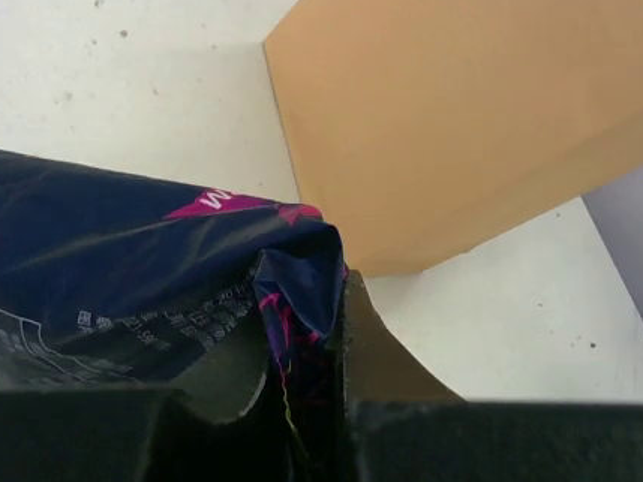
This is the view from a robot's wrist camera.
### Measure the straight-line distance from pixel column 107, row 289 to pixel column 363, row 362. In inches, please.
~3 in

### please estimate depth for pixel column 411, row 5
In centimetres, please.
The depth is 35 cm.

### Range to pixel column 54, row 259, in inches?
It's 6 in away.

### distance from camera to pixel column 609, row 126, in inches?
10 in or so.

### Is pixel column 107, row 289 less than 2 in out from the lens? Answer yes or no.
no

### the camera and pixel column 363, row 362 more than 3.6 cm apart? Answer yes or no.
yes

